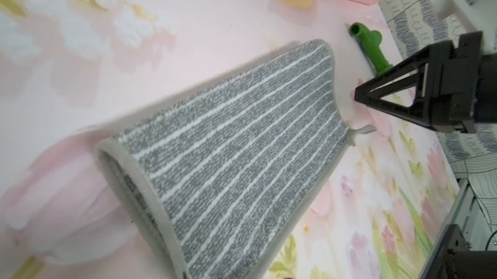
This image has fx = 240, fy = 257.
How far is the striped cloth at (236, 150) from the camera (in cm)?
17.6
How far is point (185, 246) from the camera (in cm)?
14.3
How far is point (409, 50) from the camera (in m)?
0.582
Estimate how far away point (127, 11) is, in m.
0.180
